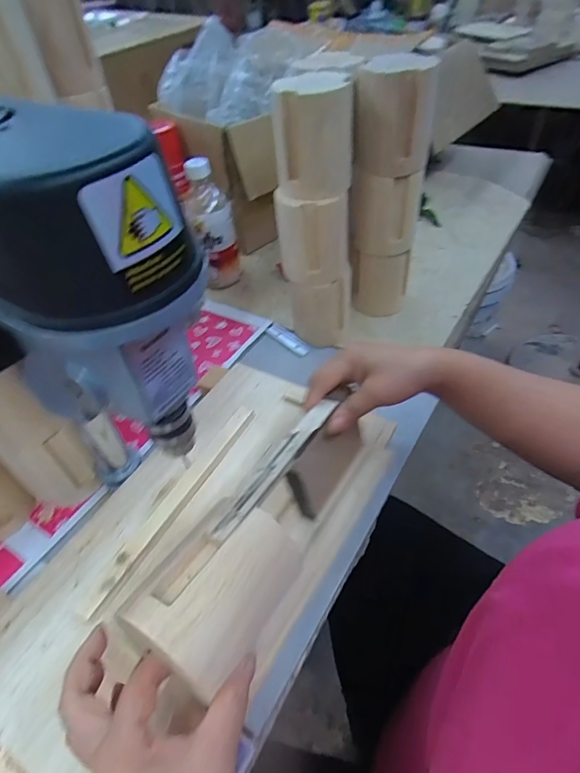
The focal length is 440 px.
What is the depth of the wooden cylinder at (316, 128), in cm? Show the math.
Opposite edges: (311, 72), (311, 199)
Physical size ~ 13.2 cm
Size in pixels = 199 - 72 = 127 px
Distance = focal length * physical size / size in pixels = 440 * 13.2 / 127 = 45.7 cm
